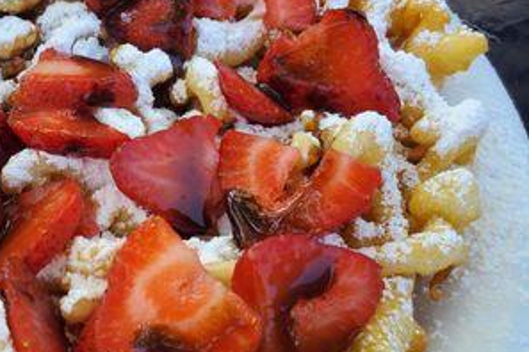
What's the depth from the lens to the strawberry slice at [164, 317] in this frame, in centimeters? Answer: It's about 34.2 centimeters away.
